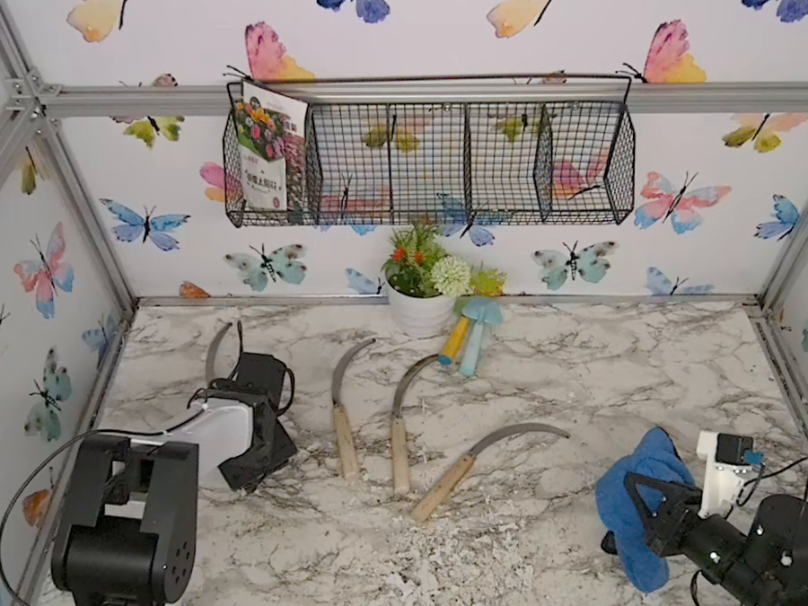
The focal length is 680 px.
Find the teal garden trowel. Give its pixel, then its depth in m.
(482, 309), 1.191 m
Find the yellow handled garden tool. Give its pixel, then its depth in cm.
(455, 338), 115.4 cm
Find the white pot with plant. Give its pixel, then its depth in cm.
(425, 285), 107.1 cm
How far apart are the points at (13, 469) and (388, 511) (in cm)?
51.4
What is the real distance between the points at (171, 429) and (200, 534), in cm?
40.4
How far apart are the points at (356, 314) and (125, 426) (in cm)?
43.0
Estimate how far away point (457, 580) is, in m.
0.906
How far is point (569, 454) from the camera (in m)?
1.028
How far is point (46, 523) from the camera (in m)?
1.009
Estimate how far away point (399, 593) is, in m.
0.895
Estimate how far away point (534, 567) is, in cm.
91.7
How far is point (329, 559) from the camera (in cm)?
92.3
